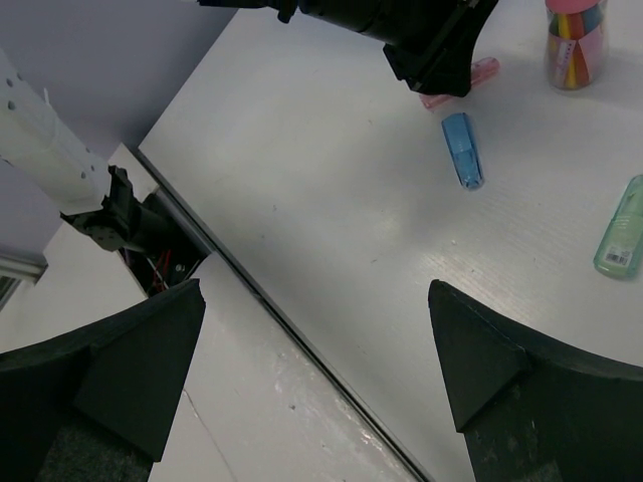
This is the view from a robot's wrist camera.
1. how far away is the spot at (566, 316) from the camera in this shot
It's 30.7 cm away.
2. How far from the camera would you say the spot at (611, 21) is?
Around 36.7 cm.
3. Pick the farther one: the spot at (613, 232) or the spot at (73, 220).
Looks like the spot at (73, 220).
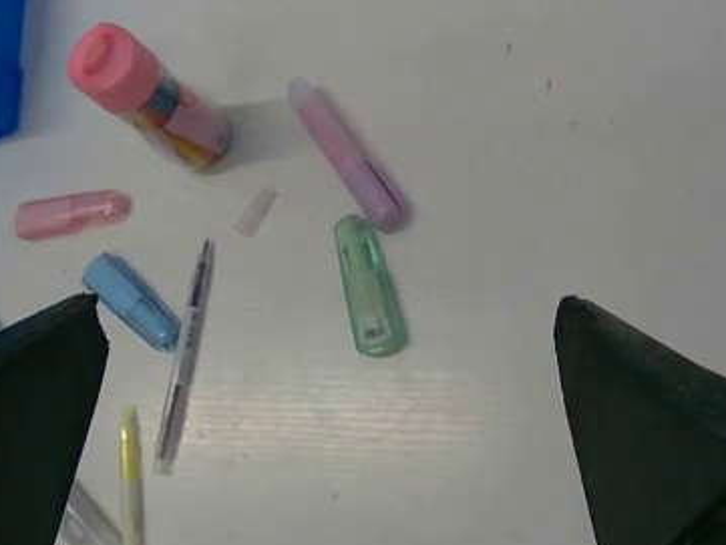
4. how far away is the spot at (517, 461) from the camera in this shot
It's 42.2 cm away.
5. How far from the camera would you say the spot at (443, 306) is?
Around 45.2 cm.
